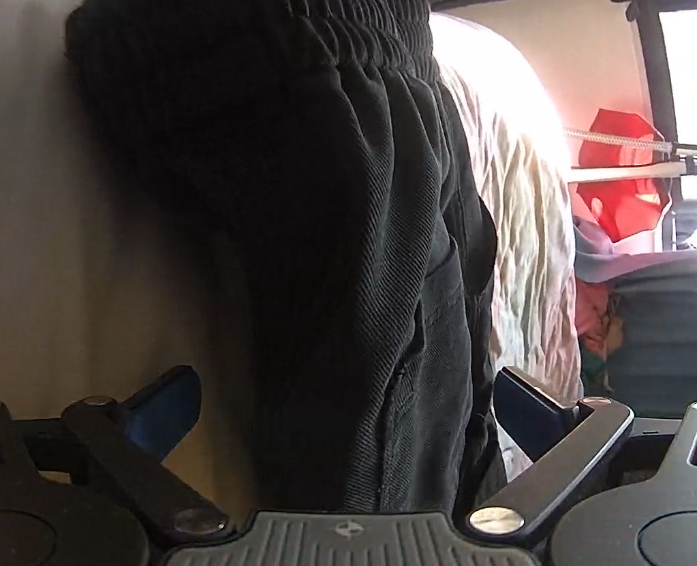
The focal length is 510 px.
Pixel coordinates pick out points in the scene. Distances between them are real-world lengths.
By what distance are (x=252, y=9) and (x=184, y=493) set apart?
0.385 ft

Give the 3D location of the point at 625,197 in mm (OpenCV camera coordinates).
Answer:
(875, -258, 1424)

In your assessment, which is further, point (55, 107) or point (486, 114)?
point (486, 114)

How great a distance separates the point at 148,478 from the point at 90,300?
90 millimetres

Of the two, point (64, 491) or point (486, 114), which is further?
point (486, 114)

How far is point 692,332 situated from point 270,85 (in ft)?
7.054

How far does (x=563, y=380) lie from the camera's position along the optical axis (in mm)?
857

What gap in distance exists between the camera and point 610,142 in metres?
1.291

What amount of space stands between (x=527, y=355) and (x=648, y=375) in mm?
1591

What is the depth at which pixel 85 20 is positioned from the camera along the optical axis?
130 mm

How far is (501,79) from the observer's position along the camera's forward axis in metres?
0.545

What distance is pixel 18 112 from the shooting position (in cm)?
13.0

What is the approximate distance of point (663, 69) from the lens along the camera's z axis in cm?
152.1

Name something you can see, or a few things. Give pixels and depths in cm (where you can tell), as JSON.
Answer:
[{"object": "black trousers", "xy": [317, 200]}, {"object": "gathered elastic waistband", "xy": [270, 3], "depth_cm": 12.1}]

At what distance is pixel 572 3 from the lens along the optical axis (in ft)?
4.990

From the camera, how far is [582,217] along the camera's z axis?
153.0 cm

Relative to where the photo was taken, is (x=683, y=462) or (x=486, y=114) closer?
(x=683, y=462)

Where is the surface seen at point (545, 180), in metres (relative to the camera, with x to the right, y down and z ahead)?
(0.279, -0.143, 0.672)
